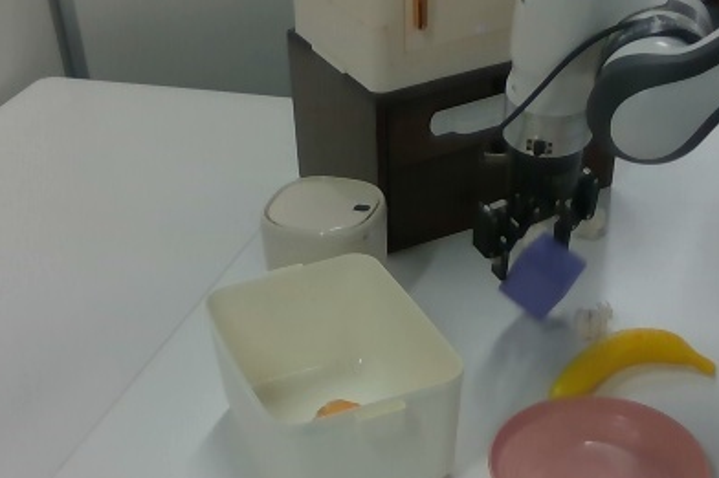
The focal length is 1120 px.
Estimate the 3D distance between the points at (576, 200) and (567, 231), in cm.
3.5
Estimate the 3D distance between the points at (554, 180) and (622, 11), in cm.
18.1
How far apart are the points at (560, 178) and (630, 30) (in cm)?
17.6
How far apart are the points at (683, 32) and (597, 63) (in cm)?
8.5
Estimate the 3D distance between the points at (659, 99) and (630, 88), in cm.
2.5
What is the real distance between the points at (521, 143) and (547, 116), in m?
0.04
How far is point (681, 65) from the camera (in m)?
0.90
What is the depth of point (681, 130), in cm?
92.3
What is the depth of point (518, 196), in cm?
113.3
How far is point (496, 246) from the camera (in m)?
1.16
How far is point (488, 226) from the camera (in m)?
1.14
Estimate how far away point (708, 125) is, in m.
0.93
